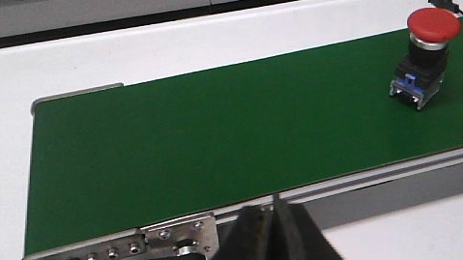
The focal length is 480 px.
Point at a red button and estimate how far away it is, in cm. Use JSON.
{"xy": [430, 23], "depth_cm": 35.6}
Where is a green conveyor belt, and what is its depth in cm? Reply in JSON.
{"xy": [147, 153], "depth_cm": 37.9}
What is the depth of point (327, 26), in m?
0.604
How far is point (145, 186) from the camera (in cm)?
35.7
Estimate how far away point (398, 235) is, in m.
0.405
